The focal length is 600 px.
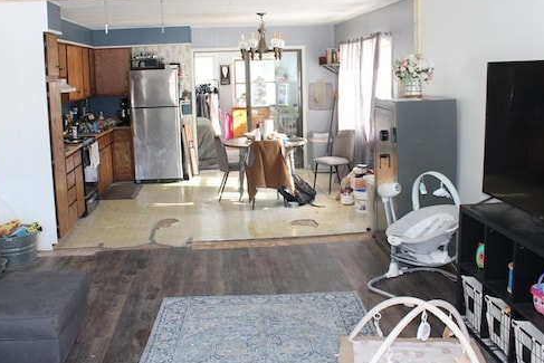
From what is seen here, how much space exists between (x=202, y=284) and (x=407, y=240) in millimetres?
1577

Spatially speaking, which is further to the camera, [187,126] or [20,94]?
[187,126]

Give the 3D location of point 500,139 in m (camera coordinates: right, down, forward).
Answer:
(1.36, -0.25, 3.59)

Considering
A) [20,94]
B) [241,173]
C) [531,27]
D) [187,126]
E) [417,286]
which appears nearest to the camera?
[531,27]

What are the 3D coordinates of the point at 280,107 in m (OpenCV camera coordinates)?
(0.15, -1.22, 9.88)

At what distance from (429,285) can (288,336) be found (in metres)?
1.35

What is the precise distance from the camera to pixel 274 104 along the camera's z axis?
990 cm

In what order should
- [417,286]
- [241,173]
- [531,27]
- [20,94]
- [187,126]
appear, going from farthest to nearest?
[187,126] → [241,173] → [20,94] → [417,286] → [531,27]

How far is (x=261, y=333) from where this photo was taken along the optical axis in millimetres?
3689

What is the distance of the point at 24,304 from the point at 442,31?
12.7ft

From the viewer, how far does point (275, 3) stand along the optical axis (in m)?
6.47

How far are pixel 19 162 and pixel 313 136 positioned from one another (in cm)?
491

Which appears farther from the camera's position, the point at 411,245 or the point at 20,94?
the point at 20,94

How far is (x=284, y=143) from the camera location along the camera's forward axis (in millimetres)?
7136

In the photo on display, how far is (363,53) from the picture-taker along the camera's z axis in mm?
7475

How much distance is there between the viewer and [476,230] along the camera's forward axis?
374cm

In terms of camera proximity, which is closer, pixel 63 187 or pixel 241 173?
pixel 63 187

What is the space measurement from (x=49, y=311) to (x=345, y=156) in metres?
5.58

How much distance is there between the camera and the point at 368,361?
243 centimetres

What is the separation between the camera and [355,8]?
7.06 m

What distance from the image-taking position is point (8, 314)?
301 cm

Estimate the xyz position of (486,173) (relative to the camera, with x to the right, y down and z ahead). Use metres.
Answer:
(1.34, -0.05, 3.77)

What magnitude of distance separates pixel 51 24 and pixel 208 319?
3.18 meters
